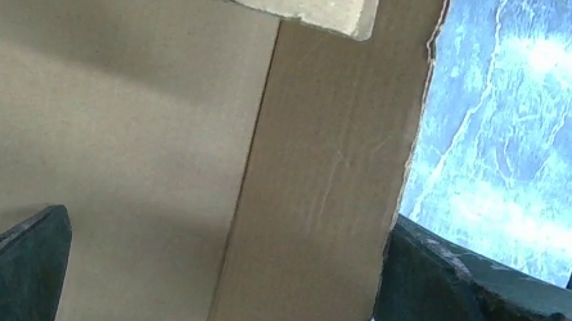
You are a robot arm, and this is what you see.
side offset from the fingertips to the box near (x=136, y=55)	22 mm left.
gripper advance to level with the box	42 mm.
